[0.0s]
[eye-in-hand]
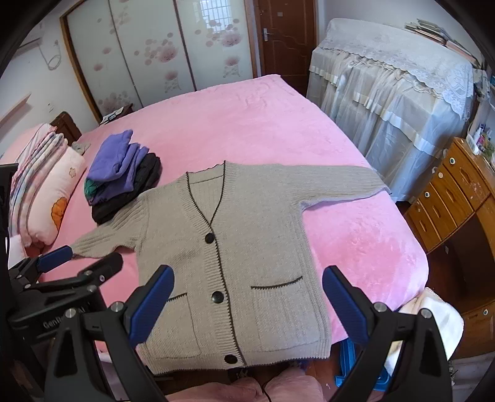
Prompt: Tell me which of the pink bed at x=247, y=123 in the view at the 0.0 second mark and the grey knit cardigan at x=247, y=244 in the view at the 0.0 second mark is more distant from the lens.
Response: pink bed

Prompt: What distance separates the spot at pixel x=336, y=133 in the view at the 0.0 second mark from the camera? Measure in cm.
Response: 71.2

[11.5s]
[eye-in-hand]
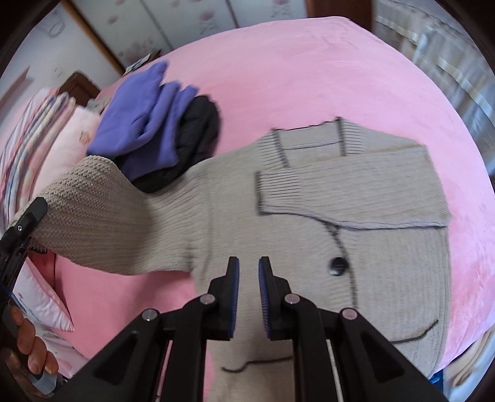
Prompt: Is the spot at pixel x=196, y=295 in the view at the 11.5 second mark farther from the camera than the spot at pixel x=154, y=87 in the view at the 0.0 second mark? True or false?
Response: False

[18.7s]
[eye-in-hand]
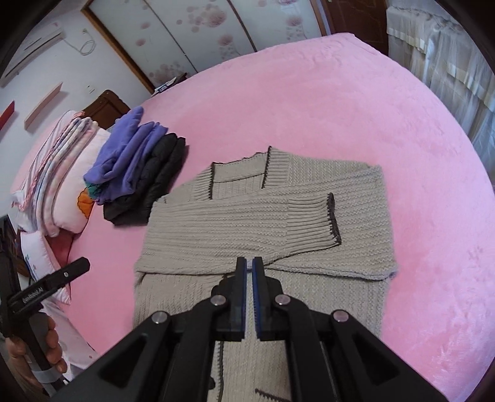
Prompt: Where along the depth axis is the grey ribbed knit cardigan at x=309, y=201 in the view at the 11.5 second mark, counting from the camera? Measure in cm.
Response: 30.8

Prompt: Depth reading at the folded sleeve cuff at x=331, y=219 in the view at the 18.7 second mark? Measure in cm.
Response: 26.1

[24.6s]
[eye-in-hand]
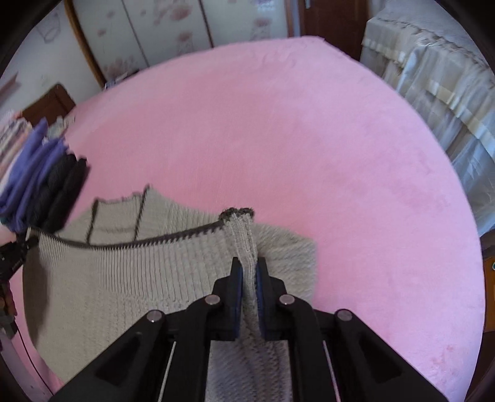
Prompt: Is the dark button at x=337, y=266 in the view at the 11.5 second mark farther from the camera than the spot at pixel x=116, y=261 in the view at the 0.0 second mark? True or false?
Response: True

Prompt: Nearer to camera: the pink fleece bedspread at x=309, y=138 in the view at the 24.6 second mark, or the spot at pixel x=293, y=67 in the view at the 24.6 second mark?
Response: pink fleece bedspread at x=309, y=138 in the view at the 24.6 second mark

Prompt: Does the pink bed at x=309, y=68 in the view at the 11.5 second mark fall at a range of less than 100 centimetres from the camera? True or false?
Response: True

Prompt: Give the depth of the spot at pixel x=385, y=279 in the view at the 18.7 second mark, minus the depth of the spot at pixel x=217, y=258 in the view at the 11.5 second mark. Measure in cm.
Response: -11.8

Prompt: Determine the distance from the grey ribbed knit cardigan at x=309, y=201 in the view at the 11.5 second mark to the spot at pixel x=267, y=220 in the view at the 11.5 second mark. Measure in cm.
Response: 7.8

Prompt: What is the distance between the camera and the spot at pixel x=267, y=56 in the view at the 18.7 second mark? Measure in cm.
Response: 79.3

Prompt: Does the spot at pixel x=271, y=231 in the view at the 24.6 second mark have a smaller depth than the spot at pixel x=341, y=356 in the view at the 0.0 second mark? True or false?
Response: True

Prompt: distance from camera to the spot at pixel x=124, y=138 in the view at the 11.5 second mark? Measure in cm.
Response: 22.9

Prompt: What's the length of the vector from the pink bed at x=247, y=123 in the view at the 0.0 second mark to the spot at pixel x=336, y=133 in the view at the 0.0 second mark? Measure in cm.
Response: 41.6

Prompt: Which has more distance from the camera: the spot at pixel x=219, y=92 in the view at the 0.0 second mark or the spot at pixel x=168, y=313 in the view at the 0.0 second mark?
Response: spot at pixel x=219, y=92 in the view at the 0.0 second mark

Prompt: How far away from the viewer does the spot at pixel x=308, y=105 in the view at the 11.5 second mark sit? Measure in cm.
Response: 38.4

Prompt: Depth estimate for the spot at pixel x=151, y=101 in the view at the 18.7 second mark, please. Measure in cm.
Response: 126.4

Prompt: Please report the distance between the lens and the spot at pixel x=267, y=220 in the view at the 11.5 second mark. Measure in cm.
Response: 31.3

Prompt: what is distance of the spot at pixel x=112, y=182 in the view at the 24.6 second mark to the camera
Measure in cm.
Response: 29.8

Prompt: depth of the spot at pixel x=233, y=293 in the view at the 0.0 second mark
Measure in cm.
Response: 41.3

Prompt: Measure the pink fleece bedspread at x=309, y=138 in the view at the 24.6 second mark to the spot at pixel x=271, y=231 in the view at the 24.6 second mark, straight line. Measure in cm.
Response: 15.9

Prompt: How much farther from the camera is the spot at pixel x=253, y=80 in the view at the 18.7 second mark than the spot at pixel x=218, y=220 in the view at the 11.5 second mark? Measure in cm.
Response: 32.1

